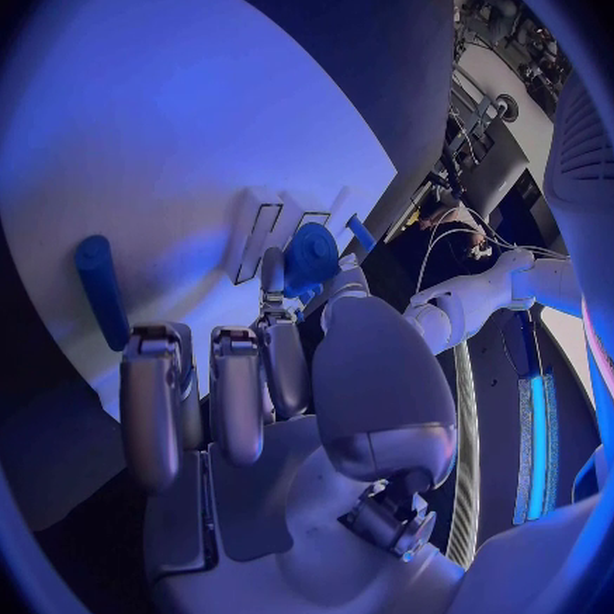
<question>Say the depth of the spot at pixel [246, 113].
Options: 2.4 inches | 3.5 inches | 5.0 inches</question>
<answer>2.4 inches</answer>
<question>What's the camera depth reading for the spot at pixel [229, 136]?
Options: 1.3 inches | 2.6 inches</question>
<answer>2.6 inches</answer>
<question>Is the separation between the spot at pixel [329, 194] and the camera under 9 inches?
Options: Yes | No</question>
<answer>Yes</answer>
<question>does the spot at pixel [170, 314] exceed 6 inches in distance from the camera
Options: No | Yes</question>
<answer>No</answer>
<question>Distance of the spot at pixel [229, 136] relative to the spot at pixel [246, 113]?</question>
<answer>0.4 inches</answer>
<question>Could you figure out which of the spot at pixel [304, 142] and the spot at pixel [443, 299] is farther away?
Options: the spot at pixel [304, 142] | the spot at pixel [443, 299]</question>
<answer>the spot at pixel [443, 299]</answer>
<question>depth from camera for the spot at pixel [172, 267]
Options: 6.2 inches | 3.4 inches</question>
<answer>3.4 inches</answer>
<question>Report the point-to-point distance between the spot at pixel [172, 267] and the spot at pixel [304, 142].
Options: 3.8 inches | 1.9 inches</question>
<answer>3.8 inches</answer>
